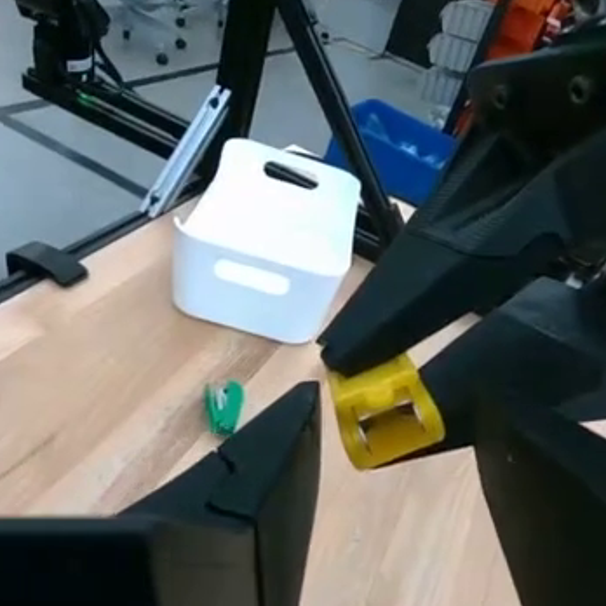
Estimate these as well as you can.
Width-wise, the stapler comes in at 1.7cm.
